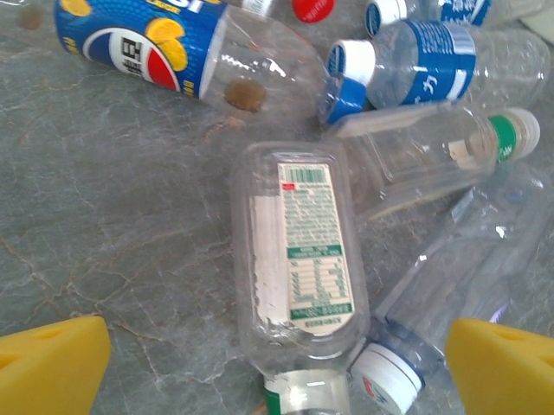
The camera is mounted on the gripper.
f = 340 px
toward the red cap @ (306, 12), the camera-relative depth direction for the green-and-white label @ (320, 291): farther
The vertical direction in the picture that takes the red cap @ (306, 12) to the green-and-white label is down.
On the horizontal axis of the image, the red cap @ (306, 12) is positioned relative to the gripper on the right.
